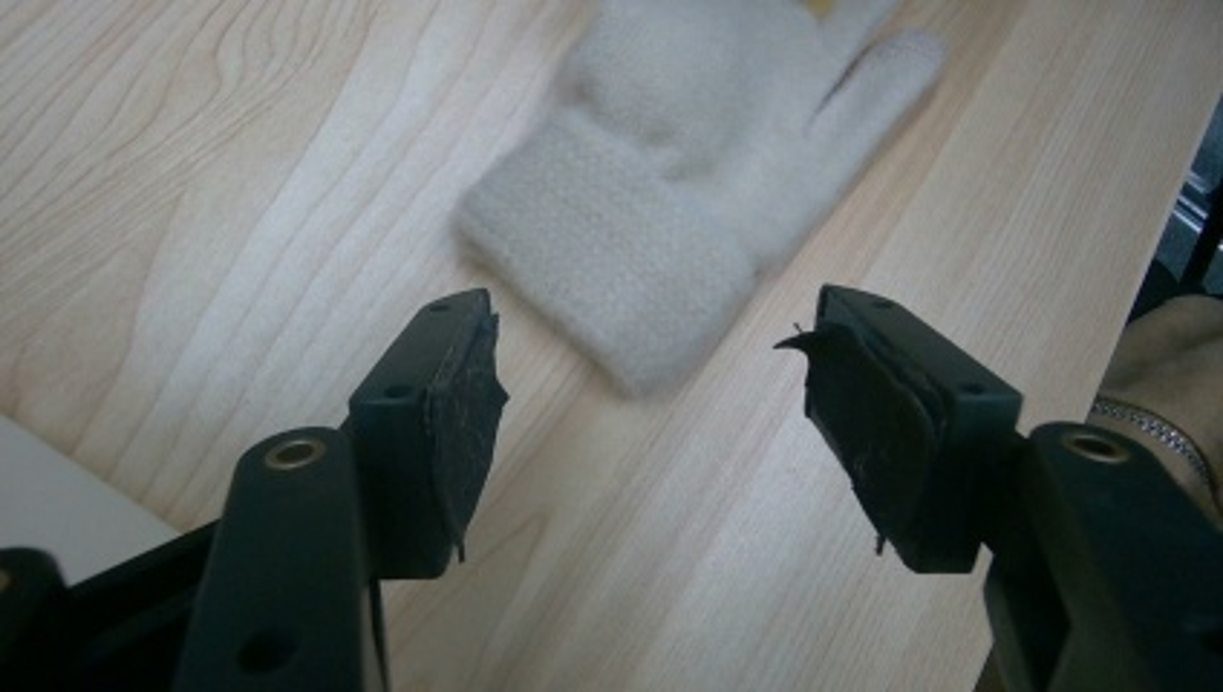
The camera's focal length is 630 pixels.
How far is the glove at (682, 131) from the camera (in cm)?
18.4
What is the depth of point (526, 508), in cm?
16.3
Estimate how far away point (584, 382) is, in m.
0.173
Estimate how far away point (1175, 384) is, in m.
0.219
